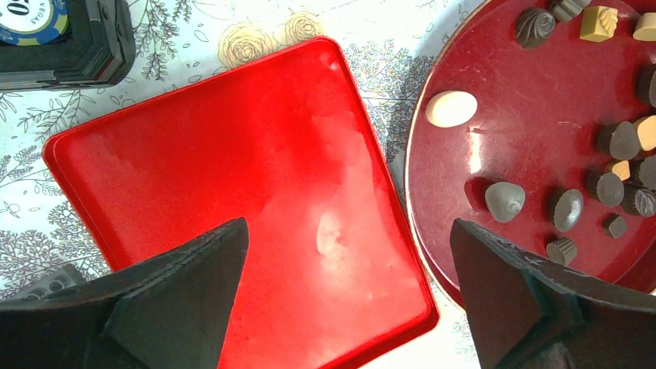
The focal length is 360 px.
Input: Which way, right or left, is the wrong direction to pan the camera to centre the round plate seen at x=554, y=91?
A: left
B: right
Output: A
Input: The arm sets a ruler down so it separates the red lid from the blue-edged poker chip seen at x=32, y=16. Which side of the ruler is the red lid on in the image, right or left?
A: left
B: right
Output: B
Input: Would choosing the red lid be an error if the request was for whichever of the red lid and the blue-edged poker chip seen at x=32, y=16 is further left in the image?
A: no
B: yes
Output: B
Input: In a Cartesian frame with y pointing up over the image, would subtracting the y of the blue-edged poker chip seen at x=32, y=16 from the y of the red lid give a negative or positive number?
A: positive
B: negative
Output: B
